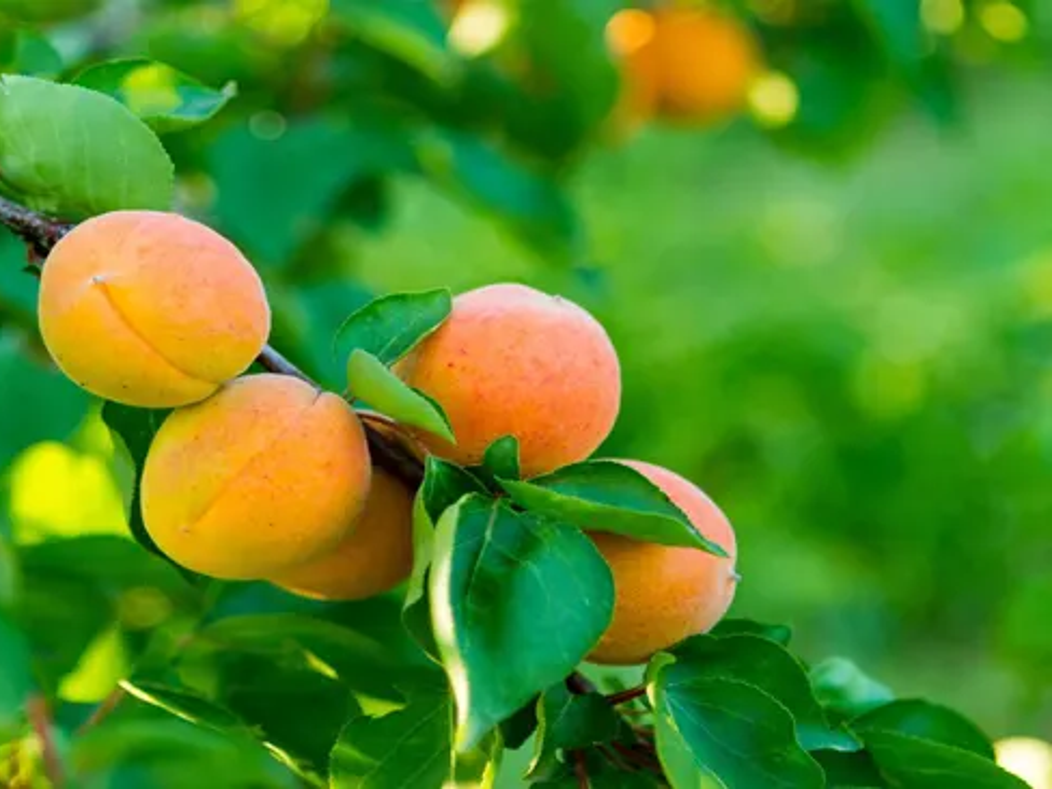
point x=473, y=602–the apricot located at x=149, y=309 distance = 3.6 inches
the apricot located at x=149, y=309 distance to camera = 20.8 inches
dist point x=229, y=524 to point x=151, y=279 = 2.2 inches
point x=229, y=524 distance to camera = 21.0 inches
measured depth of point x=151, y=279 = 20.8 inches
